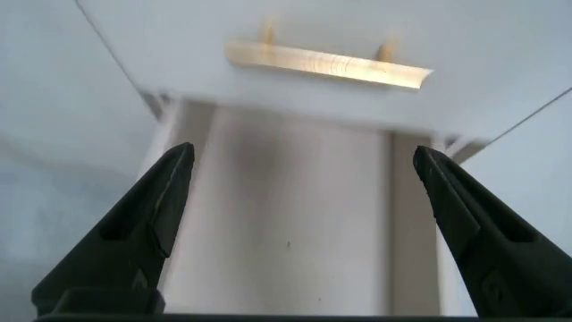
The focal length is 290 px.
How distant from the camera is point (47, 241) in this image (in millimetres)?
746

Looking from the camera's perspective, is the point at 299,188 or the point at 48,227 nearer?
the point at 299,188

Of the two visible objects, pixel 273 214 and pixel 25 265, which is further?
pixel 25 265

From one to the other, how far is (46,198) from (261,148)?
2.357ft

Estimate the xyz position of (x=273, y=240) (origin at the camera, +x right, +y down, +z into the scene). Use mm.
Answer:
(-14, 107, 393)

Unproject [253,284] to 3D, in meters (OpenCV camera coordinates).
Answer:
(-0.040, 0.158, 0.369)

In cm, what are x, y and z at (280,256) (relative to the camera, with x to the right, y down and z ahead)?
(-0.6, 12.6, 38.4)

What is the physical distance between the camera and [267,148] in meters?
0.45

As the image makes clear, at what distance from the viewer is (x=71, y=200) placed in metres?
0.79

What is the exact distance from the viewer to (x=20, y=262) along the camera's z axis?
2.380ft

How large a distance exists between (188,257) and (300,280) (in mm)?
150

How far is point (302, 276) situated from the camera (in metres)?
0.37

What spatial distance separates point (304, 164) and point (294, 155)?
20 mm

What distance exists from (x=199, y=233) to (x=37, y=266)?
61.5 cm

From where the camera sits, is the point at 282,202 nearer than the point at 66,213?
Yes

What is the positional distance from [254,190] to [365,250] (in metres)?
0.17

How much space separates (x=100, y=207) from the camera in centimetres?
78.0

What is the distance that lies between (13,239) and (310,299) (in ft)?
2.71

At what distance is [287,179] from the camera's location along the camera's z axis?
0.43 metres

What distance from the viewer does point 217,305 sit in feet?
1.18

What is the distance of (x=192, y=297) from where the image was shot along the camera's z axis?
36.2 centimetres
